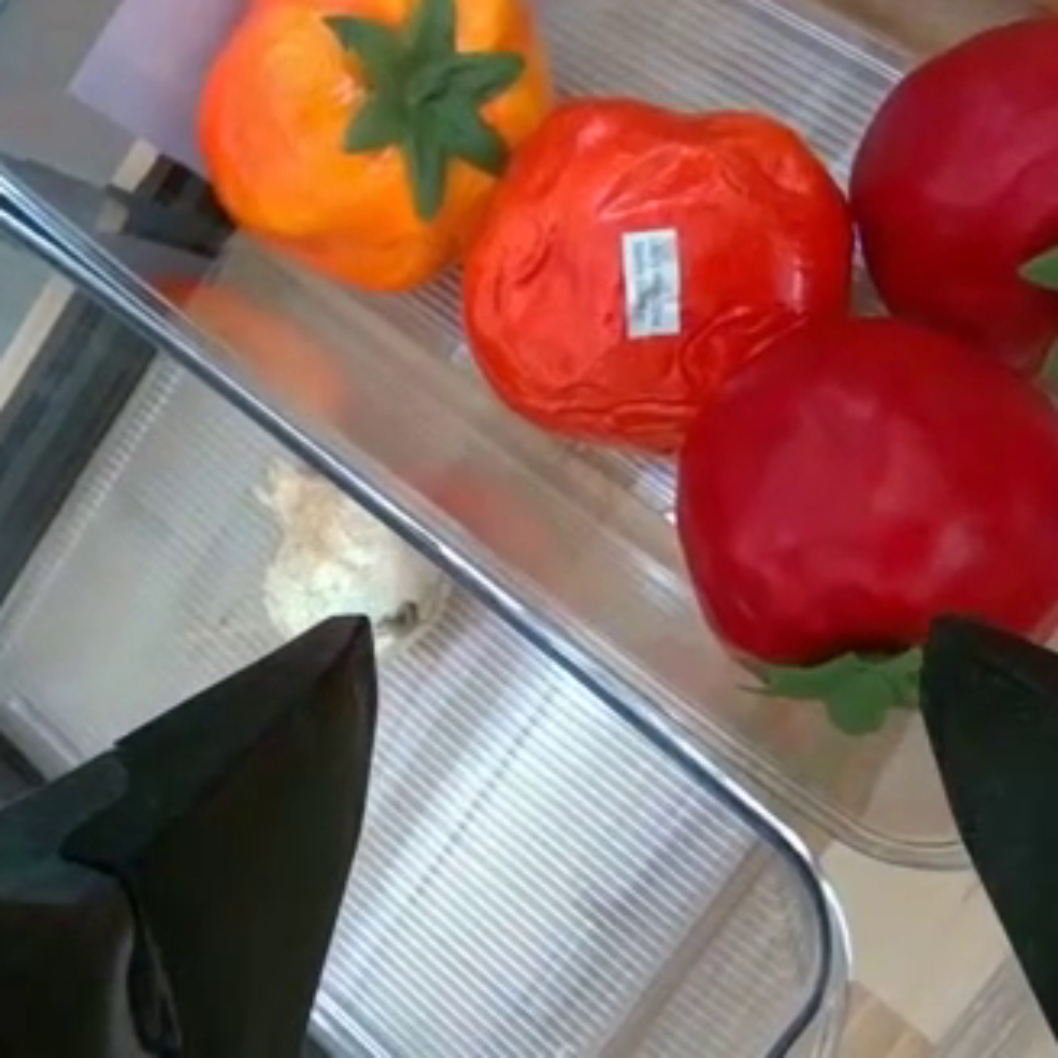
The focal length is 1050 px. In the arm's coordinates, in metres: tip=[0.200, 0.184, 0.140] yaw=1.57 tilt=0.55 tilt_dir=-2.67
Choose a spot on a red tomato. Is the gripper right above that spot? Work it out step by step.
Red tomato: pixel (659, 253)
Where the gripper would land: (724, 654)
Offset right in the picture ≈ -0.011 m
Offset up in the picture ≈ 0.075 m
Picture right, in the arm's axes = (cos(yaw), sin(yaw)) = (cos(1.57), sin(1.57)) = (0.001, 1.000)
Picture up, in the arm's axes = (-sin(yaw), cos(yaw)) = (-1.000, 0.001)
Move = offset right × picture right + offset up × picture up = -0.011 × (0.001, 1.000) + 0.075 × (-1.000, 0.001) = (-0.075, -0.011) m
Goal = tip + move = (0.200, 0.184) + (-0.075, -0.011) = (0.125, 0.173) m
Length of the move = √((-0.075)² + (-0.011)²) = 0.076 m
Lined up (within 0.02 m)? 0.076 ≥ 0.02, so no
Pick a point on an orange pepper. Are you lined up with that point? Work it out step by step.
Orange pepper: pixel (372, 104)
Where the gripper would land: (724, 654)
Offset right in the picture ≈ -0.068 m
Offset up in the picture ≈ 0.110 m
Picture right, in the arm's axes = (cos(yaw), sin(yaw)) = (cos(1.57), sin(1.57)) = (0.001, 1.000)
Picture up, in the arm's axes = (-sin(yaw), cos(yaw)) = (-1.000, 0.001)
Move = offset right × picture right + offset up × picture up = -0.068 × (0.001, 1.000) + 0.110 × (-1.000, 0.001) = (-0.110, -0.068) m
Goal = tip + move = (0.200, 0.184) + (-0.110, -0.068) = (0.090, 0.116) m
Length of the move = √((-0.110)² + (-0.068)²) = 0.129 m
Lined up (within 0.02 m)? 0.129 ≥ 0.02, so no
